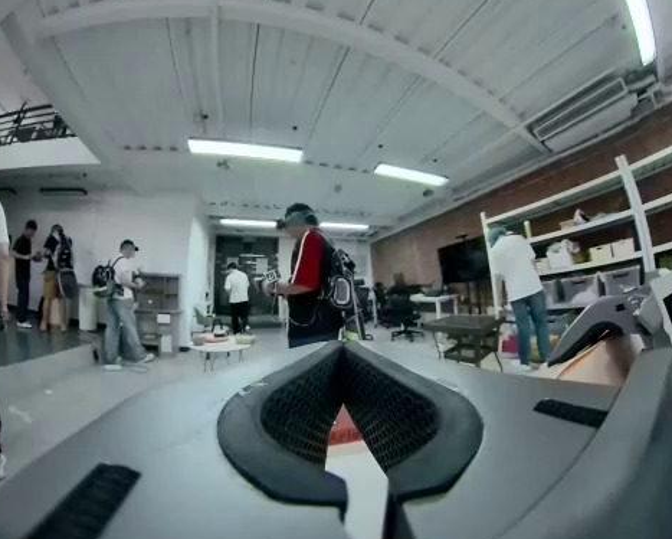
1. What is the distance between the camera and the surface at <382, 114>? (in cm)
Around 202.3 cm
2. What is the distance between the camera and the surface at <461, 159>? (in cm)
Around 289.5 cm
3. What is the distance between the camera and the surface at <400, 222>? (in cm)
Around 541.5 cm
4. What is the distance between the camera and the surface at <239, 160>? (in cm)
Around 273.5 cm
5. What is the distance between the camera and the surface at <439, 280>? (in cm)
Around 454.8 cm
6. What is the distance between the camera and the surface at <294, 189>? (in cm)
Around 382.6 cm
